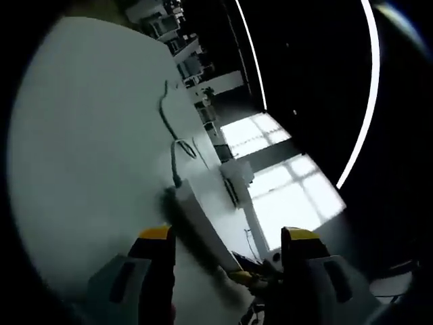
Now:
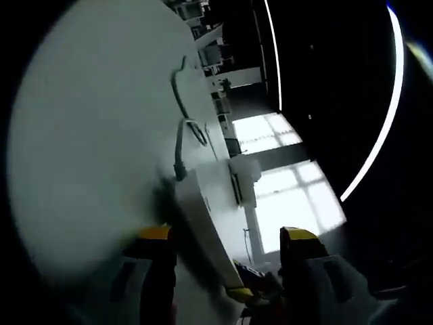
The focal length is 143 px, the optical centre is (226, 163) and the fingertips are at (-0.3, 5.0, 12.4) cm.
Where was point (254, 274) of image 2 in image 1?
[252, 262]
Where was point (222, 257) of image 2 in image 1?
[221, 248]
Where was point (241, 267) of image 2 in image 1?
[240, 256]
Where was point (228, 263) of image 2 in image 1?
[227, 252]
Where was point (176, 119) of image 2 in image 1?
[166, 140]
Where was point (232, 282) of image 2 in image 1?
[231, 266]
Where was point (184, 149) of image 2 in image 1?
[178, 164]
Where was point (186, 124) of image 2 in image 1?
[176, 144]
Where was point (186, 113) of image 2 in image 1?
[175, 134]
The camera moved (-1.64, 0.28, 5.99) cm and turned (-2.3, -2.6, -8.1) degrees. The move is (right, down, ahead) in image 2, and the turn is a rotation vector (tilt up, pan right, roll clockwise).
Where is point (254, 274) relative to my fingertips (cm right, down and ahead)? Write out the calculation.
Match in image 1: (252, 262)
Lens distortion: too large to triangulate
Depth by eye ≈ 23.7 cm
Right of the camera ≈ 6.1 cm
Down from the camera ≈ 24.3 cm
From the fingertips = (right, down, depth) - fingertips = (6.1, 24.3, 23.7) - (-0.3, 5.0, 12.4) = (6.4, 19.3, 11.3) cm
Would closing now pinch that exact spot? no
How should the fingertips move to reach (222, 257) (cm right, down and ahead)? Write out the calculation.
Match in image 1: (221, 248)
Lens distortion: too large to triangulate
Depth by eye ≈ 14.1 cm
Right of the camera ≈ -0.5 cm
Down from the camera ≈ 11.1 cm
From the fingertips = (right, down, depth) - fingertips = (-0.5, 11.1, 14.1) - (-0.3, 5.0, 12.4) = (-0.2, 6.1, 1.7) cm
Would closing now pinch that exact spot? no
